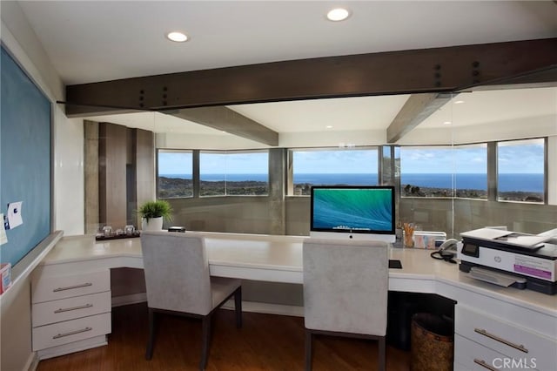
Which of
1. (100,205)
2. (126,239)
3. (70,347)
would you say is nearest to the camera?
(70,347)

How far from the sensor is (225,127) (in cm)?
343

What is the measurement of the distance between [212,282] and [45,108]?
2.00 meters

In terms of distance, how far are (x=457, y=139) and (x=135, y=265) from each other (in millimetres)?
3321

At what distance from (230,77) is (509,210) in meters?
2.99

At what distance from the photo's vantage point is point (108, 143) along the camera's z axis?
11.8 feet

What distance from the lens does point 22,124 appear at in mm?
1749

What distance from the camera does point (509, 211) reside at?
8.98 ft

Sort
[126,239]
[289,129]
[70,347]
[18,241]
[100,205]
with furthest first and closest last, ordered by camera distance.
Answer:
[289,129], [100,205], [126,239], [70,347], [18,241]

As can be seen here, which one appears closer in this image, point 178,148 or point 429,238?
point 429,238

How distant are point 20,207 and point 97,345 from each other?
49.5 inches

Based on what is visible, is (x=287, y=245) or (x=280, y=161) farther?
(x=280, y=161)

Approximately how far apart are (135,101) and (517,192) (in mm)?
3828

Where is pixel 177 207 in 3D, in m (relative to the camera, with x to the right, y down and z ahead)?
(-1.33, 0.29, 3.61)

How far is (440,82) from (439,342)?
1766 mm

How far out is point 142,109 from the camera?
2.62m

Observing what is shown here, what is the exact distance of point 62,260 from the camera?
2055 mm

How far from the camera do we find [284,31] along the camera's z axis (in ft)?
5.88

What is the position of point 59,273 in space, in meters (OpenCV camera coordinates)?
(-1.64, 0.65, 2.05)

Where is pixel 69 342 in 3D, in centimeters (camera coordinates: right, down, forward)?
(-158, 119, 207)

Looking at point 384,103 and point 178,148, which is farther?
point 178,148

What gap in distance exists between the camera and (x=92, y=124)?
3.21m

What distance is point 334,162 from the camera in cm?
468
